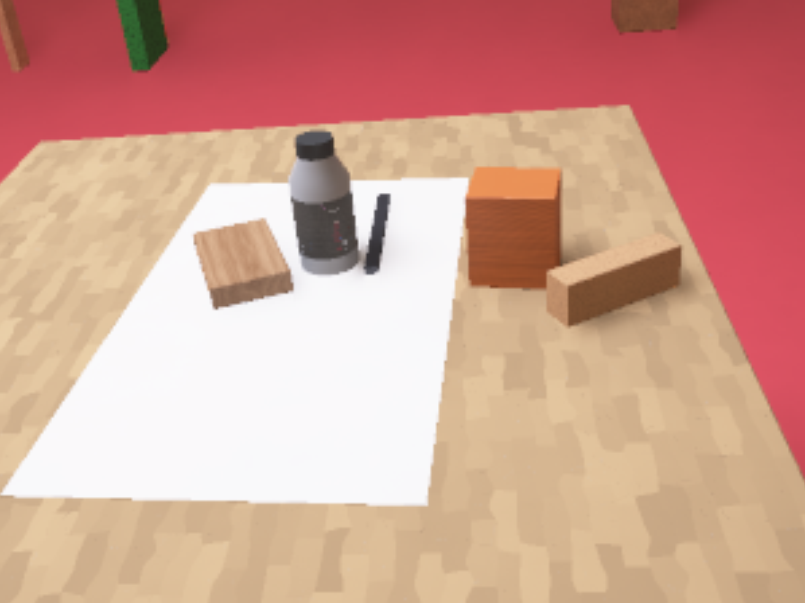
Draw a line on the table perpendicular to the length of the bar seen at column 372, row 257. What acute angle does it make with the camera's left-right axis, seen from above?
about 6 deg
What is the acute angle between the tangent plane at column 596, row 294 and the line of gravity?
about 0 deg
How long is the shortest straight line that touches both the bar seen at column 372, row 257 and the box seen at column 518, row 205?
about 7.6 centimeters
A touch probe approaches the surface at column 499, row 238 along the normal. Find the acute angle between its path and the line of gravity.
about 90 deg
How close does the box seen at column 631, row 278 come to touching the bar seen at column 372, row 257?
about 14.5 centimeters
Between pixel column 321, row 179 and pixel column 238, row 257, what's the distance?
about 9.9 centimeters
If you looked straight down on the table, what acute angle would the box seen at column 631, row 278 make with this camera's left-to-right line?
about 27 deg
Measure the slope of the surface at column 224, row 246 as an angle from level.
about 0 deg
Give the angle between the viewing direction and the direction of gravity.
about 59 deg
